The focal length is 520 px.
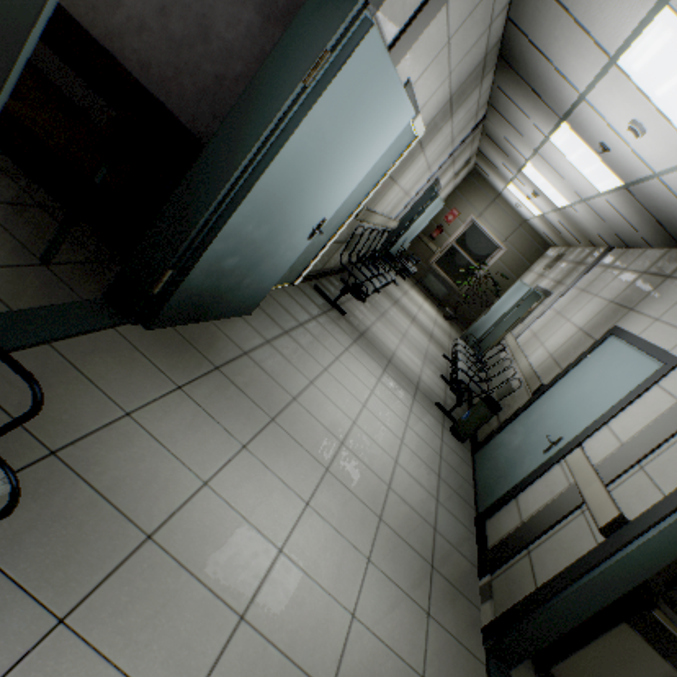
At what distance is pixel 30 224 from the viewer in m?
3.33

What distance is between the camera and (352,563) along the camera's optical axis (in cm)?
284

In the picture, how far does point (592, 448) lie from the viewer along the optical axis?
4.01 meters

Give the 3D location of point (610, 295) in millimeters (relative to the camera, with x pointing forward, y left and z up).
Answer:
(6801, -3579, 530)

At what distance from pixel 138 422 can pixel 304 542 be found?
105 cm

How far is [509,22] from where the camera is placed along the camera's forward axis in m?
5.13

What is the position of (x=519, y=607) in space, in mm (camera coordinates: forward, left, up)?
(3096, -1163, -1728)

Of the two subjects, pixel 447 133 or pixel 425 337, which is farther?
pixel 425 337

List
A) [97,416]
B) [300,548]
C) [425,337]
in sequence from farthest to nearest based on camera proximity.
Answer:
1. [425,337]
2. [300,548]
3. [97,416]

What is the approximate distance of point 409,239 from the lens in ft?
42.2

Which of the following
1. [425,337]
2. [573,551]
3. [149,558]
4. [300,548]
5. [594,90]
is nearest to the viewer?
[149,558]

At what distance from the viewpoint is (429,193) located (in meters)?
11.5

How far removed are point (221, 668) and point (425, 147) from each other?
6296mm

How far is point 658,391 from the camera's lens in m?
3.91

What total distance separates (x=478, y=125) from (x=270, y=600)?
8429 millimetres

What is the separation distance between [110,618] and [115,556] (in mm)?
249

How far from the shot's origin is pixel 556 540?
3405mm

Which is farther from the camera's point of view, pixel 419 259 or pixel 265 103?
pixel 419 259

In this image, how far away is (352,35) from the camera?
2719mm

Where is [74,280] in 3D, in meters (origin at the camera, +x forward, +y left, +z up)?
(3.18, 1.51, 0.31)

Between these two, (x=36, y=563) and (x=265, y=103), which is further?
(x=265, y=103)

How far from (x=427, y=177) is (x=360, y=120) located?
582 cm

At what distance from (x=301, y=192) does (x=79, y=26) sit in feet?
5.56
